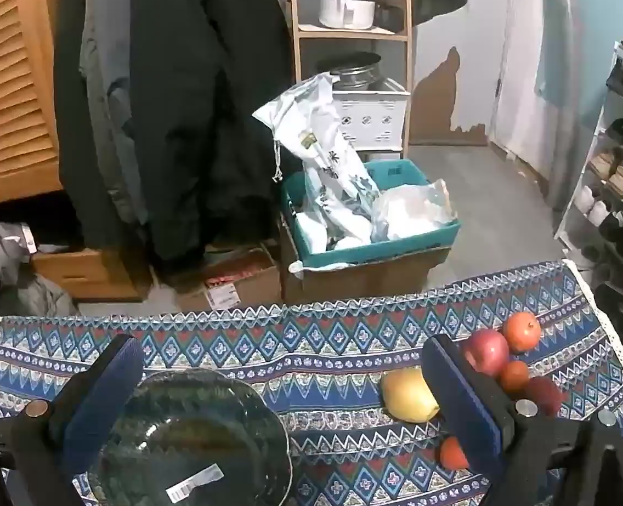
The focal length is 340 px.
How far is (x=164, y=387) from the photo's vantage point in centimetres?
37.0

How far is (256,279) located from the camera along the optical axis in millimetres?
839

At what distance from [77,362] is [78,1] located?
0.647 metres

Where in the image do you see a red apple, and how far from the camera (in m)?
(485, 351), 0.389 m

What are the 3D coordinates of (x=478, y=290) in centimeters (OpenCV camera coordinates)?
(28.2, 6.4, 51.6)

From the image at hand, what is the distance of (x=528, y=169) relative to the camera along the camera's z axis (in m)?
1.595

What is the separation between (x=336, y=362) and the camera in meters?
0.435

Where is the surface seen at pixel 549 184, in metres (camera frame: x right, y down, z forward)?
(1.229, -0.329, 1.384)

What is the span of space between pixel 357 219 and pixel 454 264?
59.0 cm

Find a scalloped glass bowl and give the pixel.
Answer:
[189,464]

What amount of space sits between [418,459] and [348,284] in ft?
1.338

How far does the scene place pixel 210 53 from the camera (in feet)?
1.630

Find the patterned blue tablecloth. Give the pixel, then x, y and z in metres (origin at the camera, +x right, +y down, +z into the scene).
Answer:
(326,351), at (0.022, 0.134, 0.443)

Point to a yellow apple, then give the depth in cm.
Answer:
(408,395), 35.7 cm

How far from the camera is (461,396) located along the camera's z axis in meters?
0.083

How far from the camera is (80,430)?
5.9 cm

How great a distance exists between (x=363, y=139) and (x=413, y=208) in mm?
253

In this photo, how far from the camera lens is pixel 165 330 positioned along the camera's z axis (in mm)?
457

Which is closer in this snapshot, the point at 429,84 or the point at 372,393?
the point at 372,393

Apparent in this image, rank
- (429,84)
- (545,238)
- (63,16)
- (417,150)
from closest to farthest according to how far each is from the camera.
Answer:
(63,16)
(545,238)
(429,84)
(417,150)

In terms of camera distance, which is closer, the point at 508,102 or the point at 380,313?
the point at 380,313
